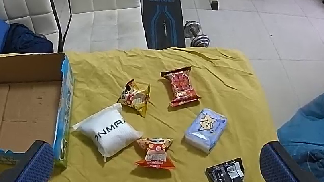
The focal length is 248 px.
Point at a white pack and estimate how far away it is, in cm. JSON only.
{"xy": [110, 130], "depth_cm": 51.2}
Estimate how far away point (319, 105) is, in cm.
83.6
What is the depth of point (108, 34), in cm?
121.2
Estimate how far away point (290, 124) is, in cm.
88.3
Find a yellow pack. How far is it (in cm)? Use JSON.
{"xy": [136, 97], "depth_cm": 58.8}
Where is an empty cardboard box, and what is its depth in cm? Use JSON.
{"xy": [6, 113], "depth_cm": 56.2}
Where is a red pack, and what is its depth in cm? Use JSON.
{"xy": [181, 87], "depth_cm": 61.5}
